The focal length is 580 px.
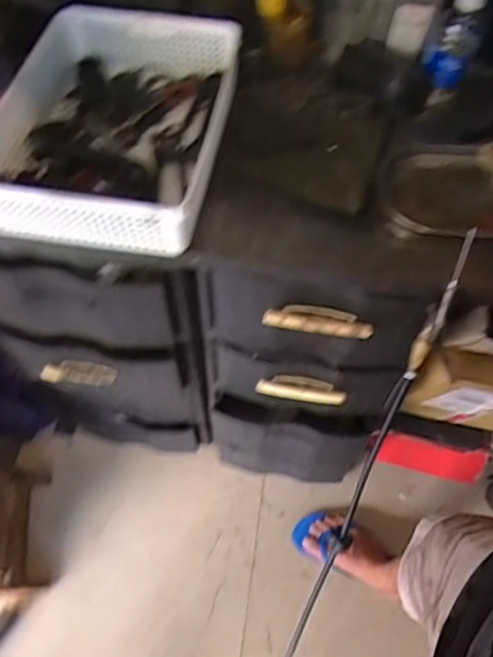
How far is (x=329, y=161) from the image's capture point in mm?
753

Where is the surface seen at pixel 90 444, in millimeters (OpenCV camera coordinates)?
(-382, 284, 1443)

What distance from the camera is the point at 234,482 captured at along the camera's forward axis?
1.41 metres

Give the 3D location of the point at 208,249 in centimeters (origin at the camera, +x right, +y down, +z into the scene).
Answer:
(-4.3, -9.1, 66.0)

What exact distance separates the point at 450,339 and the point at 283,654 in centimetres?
77.0

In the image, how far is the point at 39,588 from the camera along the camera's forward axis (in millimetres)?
1264

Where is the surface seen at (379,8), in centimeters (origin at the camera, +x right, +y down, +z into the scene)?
(18.0, -43.0, 75.5)

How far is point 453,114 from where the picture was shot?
0.80 metres

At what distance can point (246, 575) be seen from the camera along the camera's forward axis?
4.294 ft

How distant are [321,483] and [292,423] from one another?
1.268 ft

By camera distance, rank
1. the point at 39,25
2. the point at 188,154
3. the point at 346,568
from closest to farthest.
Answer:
the point at 188,154, the point at 39,25, the point at 346,568

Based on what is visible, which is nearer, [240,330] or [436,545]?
[436,545]

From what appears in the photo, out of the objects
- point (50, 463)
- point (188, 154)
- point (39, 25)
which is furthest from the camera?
point (50, 463)

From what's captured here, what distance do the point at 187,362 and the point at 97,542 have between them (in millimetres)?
586

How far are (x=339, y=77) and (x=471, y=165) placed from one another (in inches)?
8.60

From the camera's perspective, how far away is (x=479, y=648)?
0.48 meters

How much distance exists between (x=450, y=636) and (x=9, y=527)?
3.216 ft

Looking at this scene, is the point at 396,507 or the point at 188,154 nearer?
the point at 188,154

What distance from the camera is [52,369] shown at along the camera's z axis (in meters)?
0.95

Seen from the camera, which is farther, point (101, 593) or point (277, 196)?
point (101, 593)

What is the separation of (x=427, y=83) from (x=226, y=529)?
3.376ft

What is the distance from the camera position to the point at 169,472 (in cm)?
142.3

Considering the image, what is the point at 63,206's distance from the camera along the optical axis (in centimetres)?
59.6
